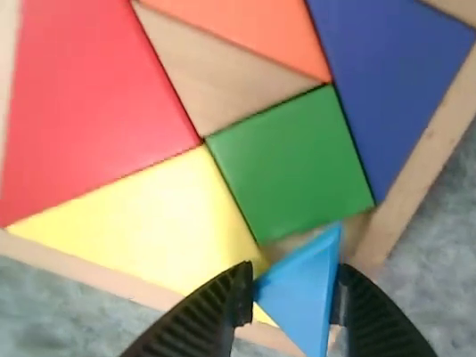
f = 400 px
Hey, how wide's the green square at (290, 165)?
Roughly 0.038 m.
the yellow triangle at (160, 223) vs the square wooden tray at (463, 115), which is further away
The yellow triangle.
How far back from the lens is the light blue triangle at (302, 298)?
Roughly 0.116 m.
In three-dimensional space, how far apart are the light blue triangle at (302, 298) and the red triangle at (84, 106)?
Roughly 0.081 m.
